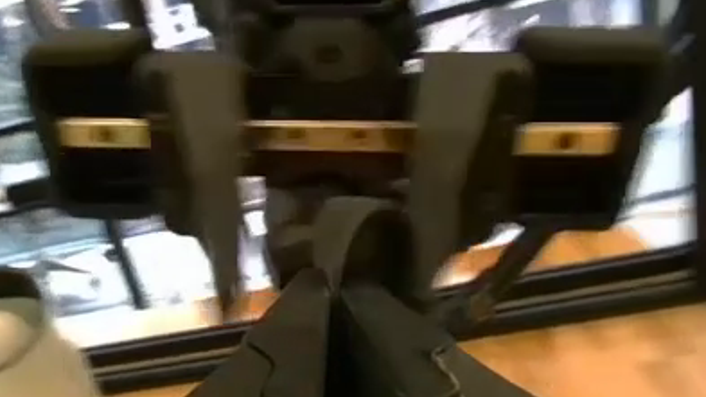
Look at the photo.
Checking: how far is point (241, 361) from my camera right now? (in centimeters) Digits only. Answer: 6.8
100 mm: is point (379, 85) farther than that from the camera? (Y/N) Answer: Y
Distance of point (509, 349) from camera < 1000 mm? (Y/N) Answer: Y
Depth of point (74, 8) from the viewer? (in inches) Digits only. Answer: 116.8
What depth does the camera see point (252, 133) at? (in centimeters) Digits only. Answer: 17.6
